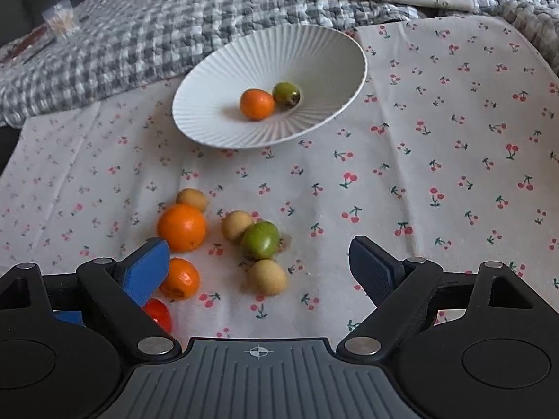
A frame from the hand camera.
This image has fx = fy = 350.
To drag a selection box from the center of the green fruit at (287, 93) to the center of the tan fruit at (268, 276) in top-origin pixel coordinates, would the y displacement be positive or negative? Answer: positive
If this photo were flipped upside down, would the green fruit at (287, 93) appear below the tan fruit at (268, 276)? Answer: yes
